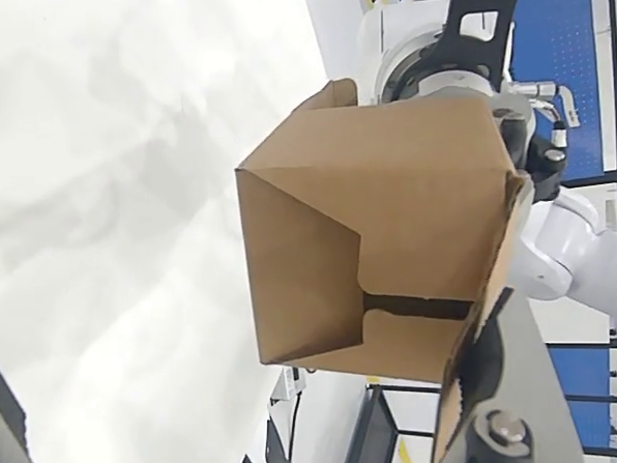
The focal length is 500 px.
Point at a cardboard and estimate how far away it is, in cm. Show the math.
Location: (375, 219)
Edge pixels: (241, 214), (506, 244)
Size in pixels = √((506 - 241)² + (244 - 214)²) = 267 px
Real size ≈ 8.0 cm
Depth = focal length × real size / size in pixels = 500 × 8.0 / 267 = 15.0 cm
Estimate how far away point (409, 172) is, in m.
0.139
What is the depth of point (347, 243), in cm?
16.2
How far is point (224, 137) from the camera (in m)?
0.476
